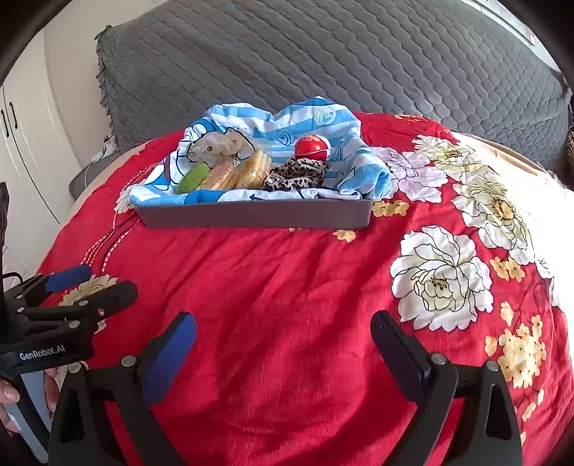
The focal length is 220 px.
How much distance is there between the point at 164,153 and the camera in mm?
418

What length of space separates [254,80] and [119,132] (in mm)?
569

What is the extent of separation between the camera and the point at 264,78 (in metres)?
0.469

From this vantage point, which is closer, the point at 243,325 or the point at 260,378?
the point at 260,378

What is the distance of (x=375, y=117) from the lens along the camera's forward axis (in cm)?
38.5

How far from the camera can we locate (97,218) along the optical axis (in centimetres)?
29.5

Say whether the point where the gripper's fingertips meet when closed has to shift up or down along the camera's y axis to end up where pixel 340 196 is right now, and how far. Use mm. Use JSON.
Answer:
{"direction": "up", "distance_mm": 84}

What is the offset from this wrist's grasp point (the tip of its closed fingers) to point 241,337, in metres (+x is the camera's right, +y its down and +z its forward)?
(-0.035, 0.030, 0.028)

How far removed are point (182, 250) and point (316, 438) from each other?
0.738ft

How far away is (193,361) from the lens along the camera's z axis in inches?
5.78

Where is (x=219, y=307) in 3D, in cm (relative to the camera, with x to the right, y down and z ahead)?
(-5.6, 4.8, 17.8)

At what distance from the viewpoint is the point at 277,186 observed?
0.206 meters

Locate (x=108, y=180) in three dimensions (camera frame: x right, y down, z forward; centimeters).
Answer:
(-42.0, -16.7, 37.7)

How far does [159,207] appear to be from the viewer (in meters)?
0.235

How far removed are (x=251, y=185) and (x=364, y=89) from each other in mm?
503

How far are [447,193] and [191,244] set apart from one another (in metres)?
0.319

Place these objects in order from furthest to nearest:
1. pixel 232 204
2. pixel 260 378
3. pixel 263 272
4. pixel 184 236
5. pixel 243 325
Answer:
pixel 184 236 → pixel 232 204 → pixel 263 272 → pixel 243 325 → pixel 260 378

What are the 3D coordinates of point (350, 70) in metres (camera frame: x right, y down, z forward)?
(0.177, -0.489, 0.426)

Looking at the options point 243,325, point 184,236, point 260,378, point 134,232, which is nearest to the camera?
point 260,378

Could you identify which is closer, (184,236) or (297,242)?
(297,242)

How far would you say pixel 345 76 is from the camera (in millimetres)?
441

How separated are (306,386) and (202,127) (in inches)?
16.68

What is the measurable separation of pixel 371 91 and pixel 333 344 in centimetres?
63.0

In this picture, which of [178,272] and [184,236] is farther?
[184,236]

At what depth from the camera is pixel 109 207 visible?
311mm

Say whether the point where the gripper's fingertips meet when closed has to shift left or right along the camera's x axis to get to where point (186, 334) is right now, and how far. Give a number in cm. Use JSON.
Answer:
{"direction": "left", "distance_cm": 4.9}

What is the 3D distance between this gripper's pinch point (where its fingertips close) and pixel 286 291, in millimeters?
48
